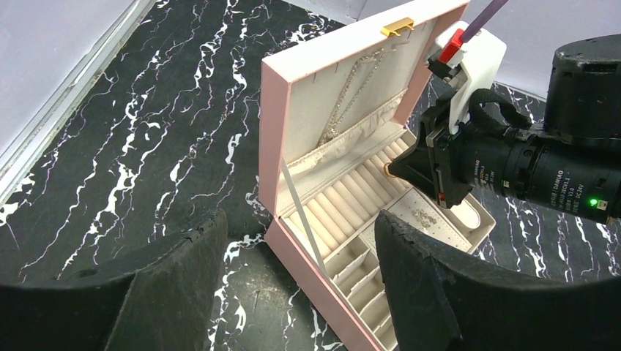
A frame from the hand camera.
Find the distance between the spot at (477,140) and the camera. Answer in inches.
roughly 10 inches
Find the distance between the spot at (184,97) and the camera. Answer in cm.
roughly 46 centimetres
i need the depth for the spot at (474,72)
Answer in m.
roughly 0.23 metres
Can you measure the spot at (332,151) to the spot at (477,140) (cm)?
roughly 14 centimetres
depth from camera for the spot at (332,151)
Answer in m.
roughly 0.33 metres
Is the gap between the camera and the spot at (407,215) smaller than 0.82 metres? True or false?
true
